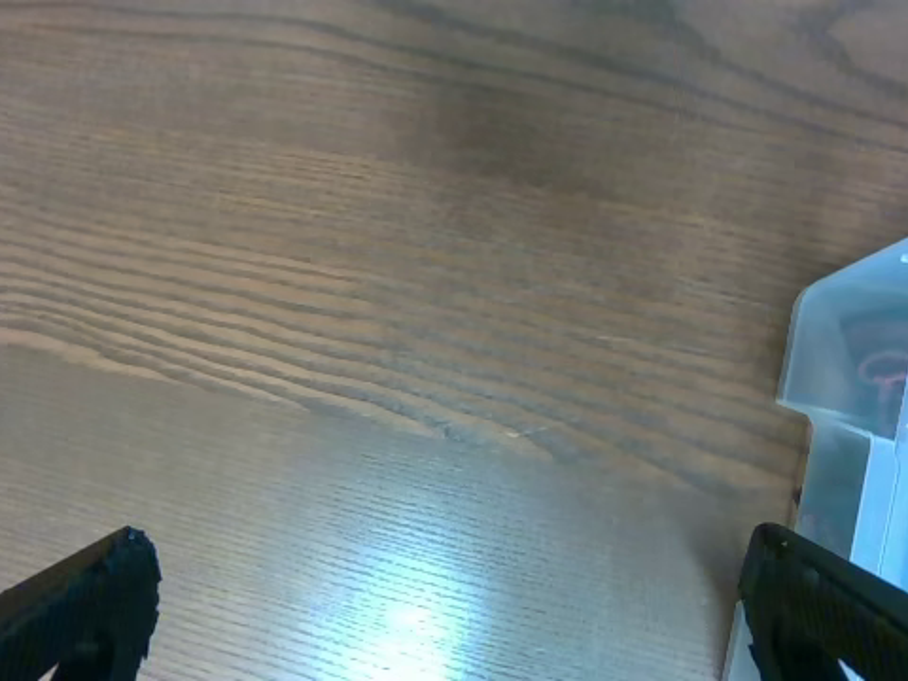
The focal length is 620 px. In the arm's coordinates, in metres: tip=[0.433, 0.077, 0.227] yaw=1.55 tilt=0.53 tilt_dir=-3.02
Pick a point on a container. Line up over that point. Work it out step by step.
Container: pixel (882, 313)
Where the gripper would land: (467, 434)
Offset right in the image ≈ 0.159 m
Offset up in the image ≈ 0.055 m
Image right, in the arm's axes = (cos(yaw), sin(yaw)) = (cos(1.55), sin(1.55)) = (0.021, 1.000)
Image up, in the arm's axes = (-sin(yaw), cos(yaw)) = (-1.000, 0.021)
Move = offset right × image right + offset up × image up = 0.159 × (0.021, 1.000) + 0.055 × (-1.000, 0.021) = (-0.052, 0.160) m
Goal = tip + move = (0.433, 0.077) + (-0.052, 0.160) = (0.381, 0.237) m
Length of the move = √((-0.052)² + 0.160²) = 0.168 m
Lined up before moving (within 0.02 m)? 0.168 ≥ 0.02, so no
